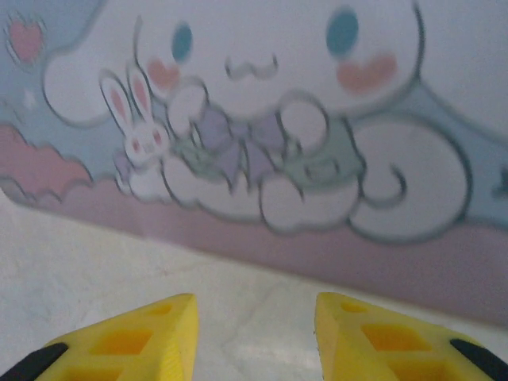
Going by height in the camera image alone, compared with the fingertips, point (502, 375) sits lower.
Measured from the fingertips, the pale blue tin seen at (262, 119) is 6 centimetres away.
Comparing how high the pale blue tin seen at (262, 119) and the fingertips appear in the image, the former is higher.
